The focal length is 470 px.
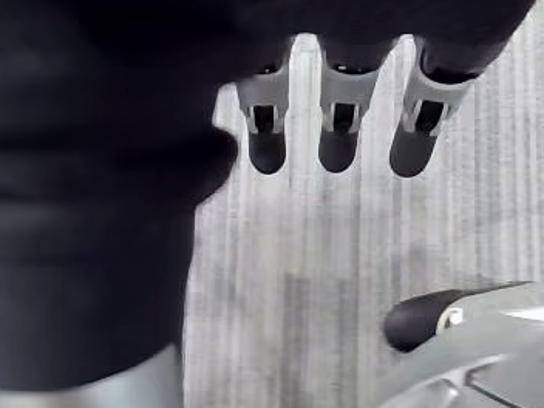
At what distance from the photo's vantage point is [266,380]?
605mm

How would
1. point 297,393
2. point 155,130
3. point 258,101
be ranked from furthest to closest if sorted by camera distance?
point 297,393 → point 258,101 → point 155,130

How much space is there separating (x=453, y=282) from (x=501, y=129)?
207 mm

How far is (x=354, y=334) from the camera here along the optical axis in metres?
0.595

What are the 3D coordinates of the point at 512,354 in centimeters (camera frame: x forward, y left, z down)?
(20.9, -11.0, 6.9)

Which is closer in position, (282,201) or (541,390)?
(541,390)

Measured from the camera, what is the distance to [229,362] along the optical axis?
624 mm

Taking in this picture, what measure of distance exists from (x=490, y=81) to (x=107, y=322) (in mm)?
677

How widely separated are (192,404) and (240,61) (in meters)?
0.642

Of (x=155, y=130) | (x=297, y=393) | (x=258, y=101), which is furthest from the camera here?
(x=297, y=393)

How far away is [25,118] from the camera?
51 mm

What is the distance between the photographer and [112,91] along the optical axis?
0.053 meters

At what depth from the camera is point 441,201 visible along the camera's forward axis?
61.3 cm

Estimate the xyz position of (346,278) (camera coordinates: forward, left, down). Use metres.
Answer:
(0.616, -0.100, 0.101)

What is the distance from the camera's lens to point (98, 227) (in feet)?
0.185

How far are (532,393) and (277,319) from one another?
469 millimetres

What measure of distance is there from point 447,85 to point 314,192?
53.2 centimetres

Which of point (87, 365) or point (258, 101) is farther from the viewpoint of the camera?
point (258, 101)

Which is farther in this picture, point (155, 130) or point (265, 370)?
point (265, 370)

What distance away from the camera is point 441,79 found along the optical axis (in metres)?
0.124

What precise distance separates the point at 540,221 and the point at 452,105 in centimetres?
51.8

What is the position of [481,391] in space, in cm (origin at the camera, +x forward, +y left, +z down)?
(19.1, -8.9, 7.9)

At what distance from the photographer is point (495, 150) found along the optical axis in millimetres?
614
